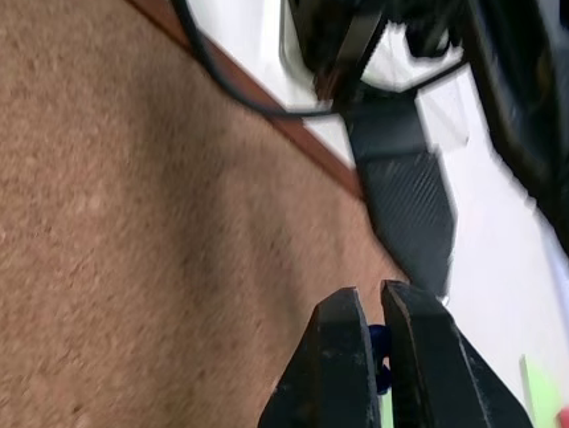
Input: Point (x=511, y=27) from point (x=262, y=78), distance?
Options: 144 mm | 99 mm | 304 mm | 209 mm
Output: 209 mm
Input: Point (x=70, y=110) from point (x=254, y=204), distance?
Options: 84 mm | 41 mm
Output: 84 mm
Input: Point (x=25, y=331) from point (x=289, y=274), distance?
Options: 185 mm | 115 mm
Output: 115 mm
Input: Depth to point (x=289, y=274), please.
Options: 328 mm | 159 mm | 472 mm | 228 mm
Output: 228 mm
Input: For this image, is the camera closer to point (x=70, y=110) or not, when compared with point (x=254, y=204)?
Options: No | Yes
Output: Yes
